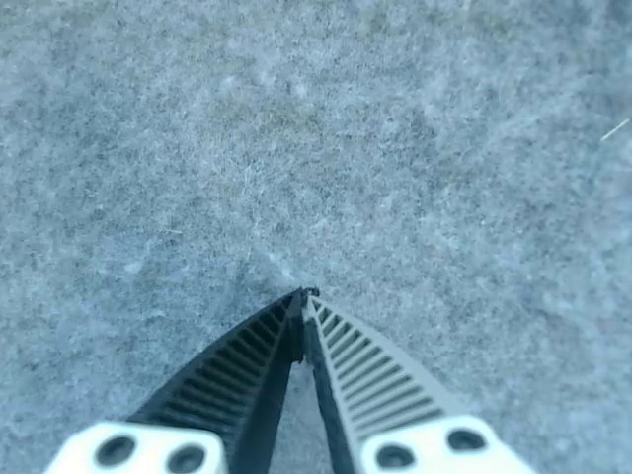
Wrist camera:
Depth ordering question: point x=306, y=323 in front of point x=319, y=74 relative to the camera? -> Yes.
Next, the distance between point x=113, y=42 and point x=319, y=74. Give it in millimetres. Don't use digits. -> Seventy-six millimetres.
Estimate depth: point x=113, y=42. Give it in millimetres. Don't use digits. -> One hundred fifty-seven millimetres.
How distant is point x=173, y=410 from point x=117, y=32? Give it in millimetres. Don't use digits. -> One hundred thirty-four millimetres.
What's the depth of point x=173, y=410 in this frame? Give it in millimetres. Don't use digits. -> Eighty-four millimetres.
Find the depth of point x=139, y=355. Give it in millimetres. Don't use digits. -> One hundred forty-five millimetres.
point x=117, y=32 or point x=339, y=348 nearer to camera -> Point x=339, y=348.
